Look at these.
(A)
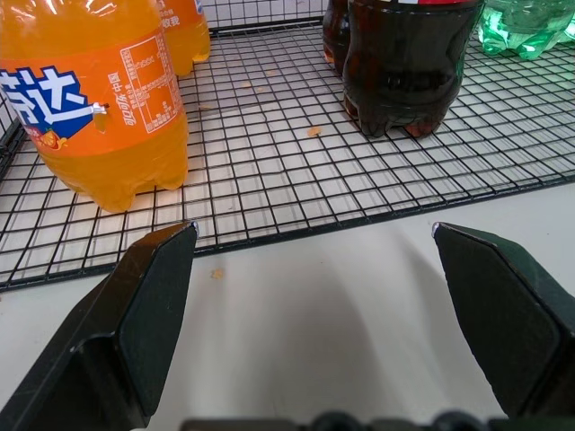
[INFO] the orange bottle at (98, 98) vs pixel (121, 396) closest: pixel (121, 396)
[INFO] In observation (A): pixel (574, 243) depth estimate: 14.4 centimetres
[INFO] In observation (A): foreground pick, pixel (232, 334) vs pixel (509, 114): pixel (232, 334)
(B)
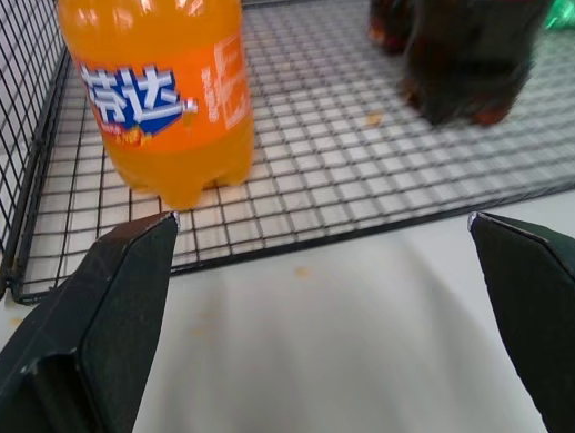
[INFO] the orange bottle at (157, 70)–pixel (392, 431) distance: 13.4 centimetres
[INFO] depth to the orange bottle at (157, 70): 14.5 centimetres
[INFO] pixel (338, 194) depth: 19.8 centimetres
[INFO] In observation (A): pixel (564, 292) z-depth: 6.5 centimetres
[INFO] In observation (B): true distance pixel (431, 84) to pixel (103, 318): 19.2 centimetres
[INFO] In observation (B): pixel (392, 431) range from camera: 12.5 centimetres
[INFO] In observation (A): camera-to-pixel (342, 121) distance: 21.8 centimetres
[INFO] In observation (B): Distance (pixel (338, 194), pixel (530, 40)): 11.0 centimetres
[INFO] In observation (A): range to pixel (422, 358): 11.1 centimetres
